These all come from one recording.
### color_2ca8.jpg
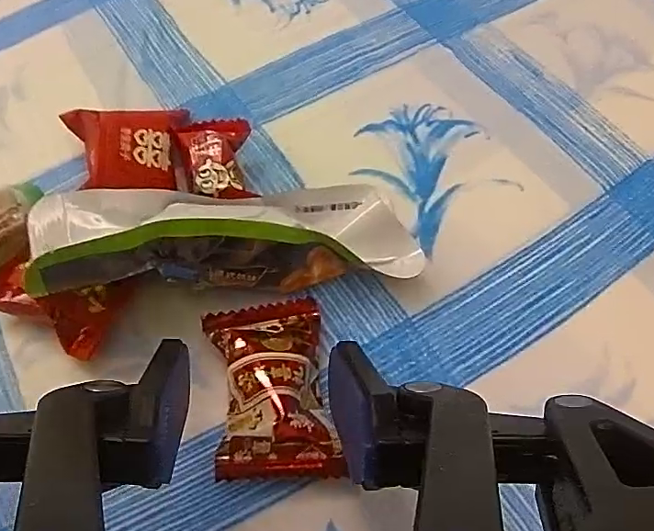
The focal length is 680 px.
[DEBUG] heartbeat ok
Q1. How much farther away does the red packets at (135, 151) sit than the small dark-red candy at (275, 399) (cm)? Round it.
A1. By about 4 cm.

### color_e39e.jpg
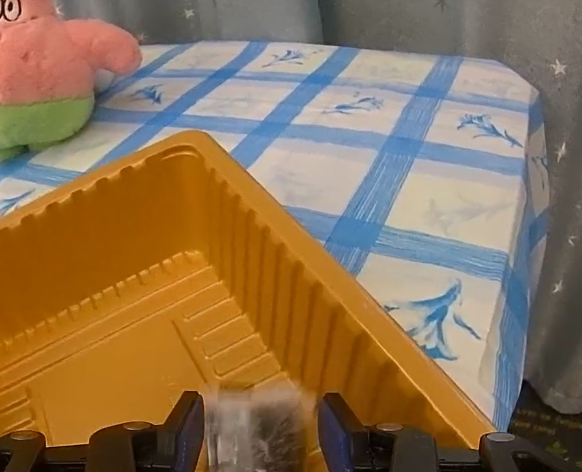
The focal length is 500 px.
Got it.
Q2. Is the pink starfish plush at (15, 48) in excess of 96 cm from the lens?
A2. No.

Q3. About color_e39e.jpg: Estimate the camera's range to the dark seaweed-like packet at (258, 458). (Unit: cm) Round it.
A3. Somewhere near 18 cm.

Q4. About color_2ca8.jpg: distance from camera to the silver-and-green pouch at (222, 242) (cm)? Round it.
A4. Roughly 19 cm.

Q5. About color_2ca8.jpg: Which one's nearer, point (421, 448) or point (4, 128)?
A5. Going with point (421, 448).

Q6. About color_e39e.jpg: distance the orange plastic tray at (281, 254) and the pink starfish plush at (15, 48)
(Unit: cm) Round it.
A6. They're about 34 cm apart.

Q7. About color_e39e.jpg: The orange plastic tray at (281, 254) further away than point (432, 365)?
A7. Yes.

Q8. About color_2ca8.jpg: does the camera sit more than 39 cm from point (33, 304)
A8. No.

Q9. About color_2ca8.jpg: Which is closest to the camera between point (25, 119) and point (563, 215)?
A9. Point (563, 215) is the nearer one.

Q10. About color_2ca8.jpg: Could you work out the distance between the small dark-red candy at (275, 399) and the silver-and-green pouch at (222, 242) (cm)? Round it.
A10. The distance is about 4 cm.

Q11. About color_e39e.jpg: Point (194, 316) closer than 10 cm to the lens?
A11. No.

